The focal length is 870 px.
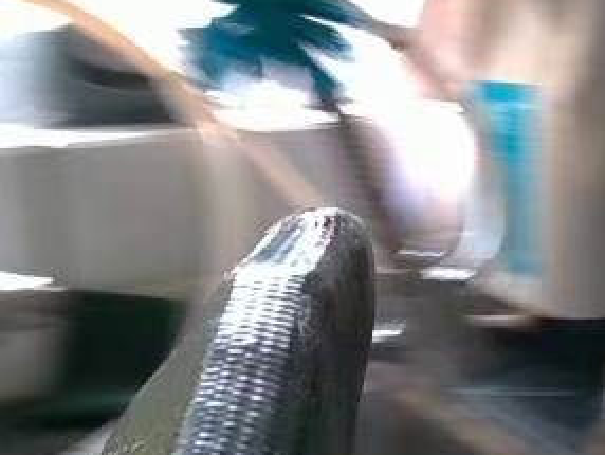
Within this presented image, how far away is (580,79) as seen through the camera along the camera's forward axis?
37.7 cm

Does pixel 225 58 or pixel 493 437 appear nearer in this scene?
pixel 225 58

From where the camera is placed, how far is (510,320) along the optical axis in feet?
1.526

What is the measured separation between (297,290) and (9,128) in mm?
393

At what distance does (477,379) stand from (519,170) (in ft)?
0.360

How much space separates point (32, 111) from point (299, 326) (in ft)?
1.381

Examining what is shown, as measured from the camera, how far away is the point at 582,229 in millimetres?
408

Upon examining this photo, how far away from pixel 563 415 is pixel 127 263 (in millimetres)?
231

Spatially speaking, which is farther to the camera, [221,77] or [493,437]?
[493,437]

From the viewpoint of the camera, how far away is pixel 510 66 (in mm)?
424

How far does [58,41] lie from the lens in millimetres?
467

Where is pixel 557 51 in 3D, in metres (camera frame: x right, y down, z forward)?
(0.121, -0.083, 0.388)

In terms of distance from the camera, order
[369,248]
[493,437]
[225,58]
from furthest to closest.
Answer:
[493,437] > [225,58] > [369,248]

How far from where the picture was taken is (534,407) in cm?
39.5

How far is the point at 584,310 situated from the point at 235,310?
0.380 meters

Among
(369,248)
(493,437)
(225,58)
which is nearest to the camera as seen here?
(369,248)

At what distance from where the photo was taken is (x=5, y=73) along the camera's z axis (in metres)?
0.456

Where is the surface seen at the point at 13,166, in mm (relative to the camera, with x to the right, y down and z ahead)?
(-131, -29, 419)

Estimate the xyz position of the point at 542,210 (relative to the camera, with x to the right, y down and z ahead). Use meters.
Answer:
(0.123, -0.008, 0.423)

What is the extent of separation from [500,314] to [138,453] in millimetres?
419

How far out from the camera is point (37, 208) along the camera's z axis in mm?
426

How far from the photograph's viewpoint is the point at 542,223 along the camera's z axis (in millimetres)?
426
